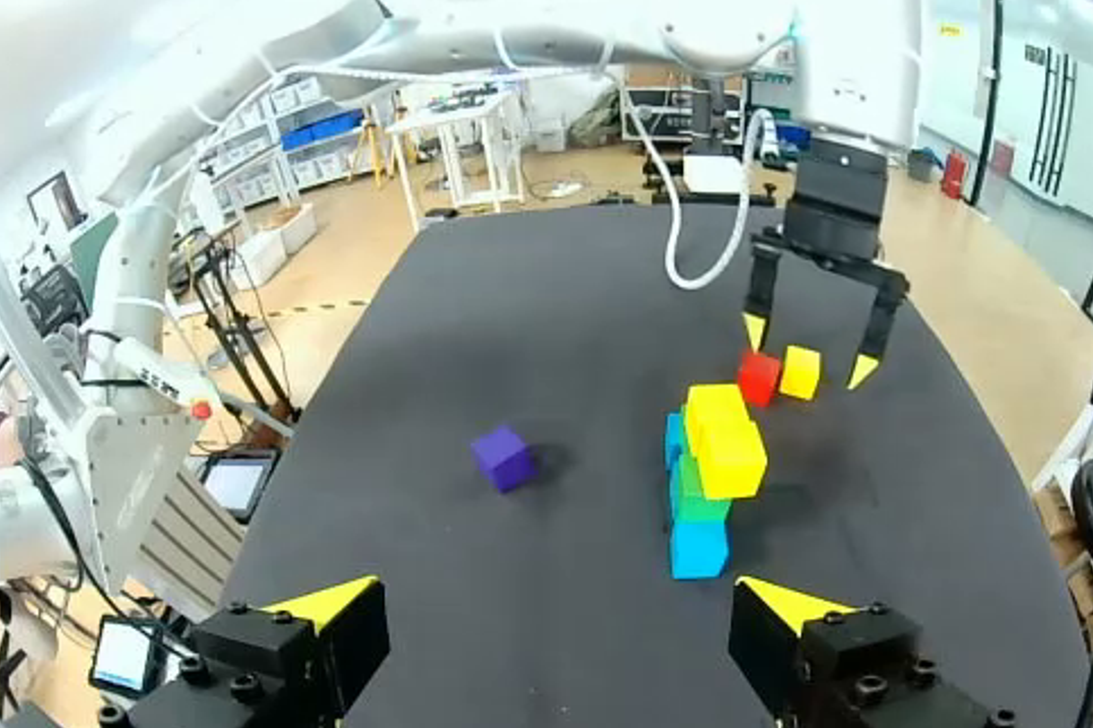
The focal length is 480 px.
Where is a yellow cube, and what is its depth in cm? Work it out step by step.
Location: (734, 455)
Edge pixels: (732, 421), (732, 498)
Apparent span = 498 - 421 = 77 px
Real span ≈ 4.1 cm
Distance = focal length × real span / apparent span = 480 × 4.1 / 77 = 25.6 cm
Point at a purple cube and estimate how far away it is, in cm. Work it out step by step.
Location: (503, 455)
Edge pixels: (491, 434), (520, 486)
Apparent span = √((520 - 491)² + (486 - 434)²) = 60 px
Real span ≈ 4.3 cm
Distance = focal length × real span / apparent span = 480 × 4.3 / 60 = 34.4 cm
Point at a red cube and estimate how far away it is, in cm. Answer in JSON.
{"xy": [759, 371], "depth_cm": 37.1}
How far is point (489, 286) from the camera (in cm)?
55.1
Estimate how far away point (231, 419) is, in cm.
145.3
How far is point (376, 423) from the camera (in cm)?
40.3
